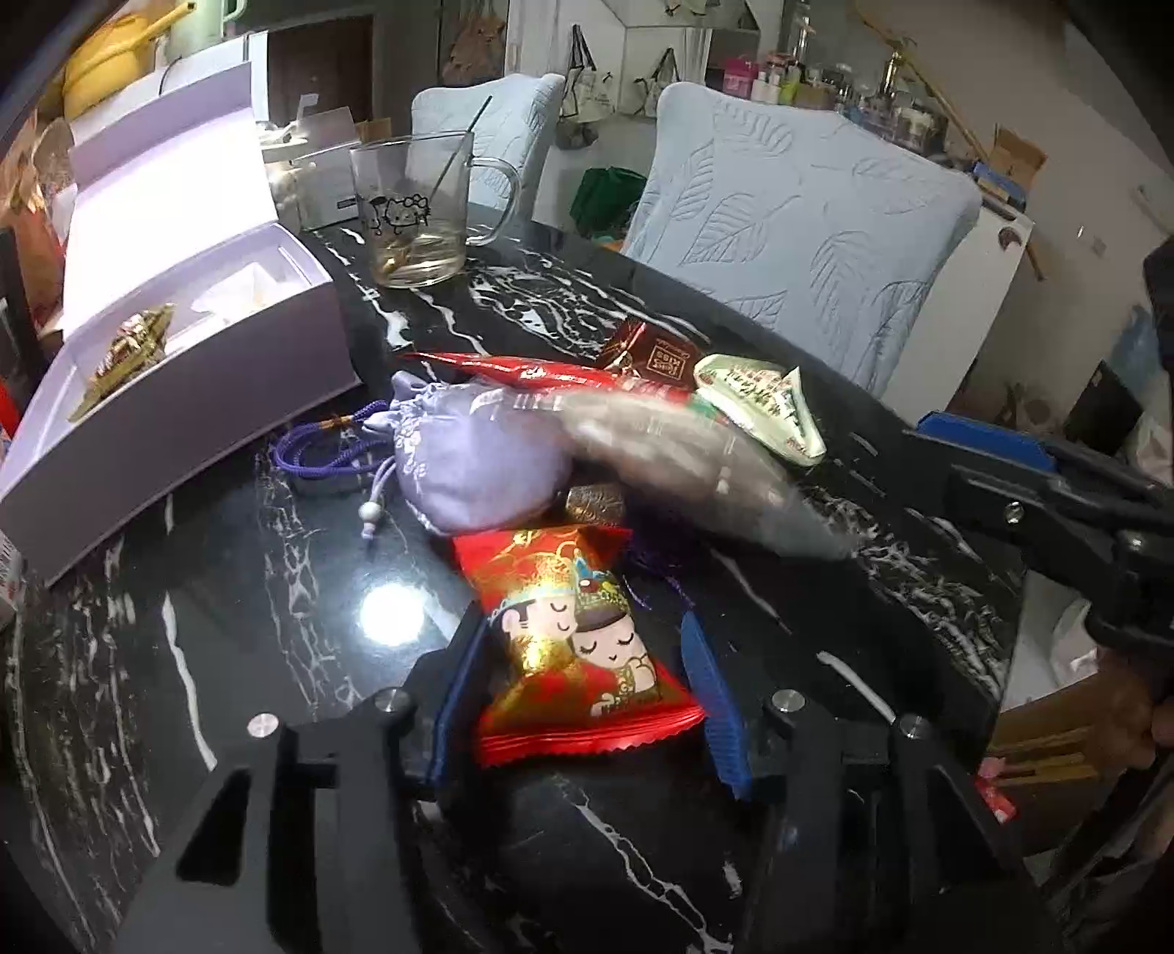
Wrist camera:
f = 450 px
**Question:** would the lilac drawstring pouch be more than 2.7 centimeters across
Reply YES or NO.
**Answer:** YES

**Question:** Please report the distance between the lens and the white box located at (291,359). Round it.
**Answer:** 16 centimeters

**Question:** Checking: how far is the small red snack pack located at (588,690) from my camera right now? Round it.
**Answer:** 9 centimeters

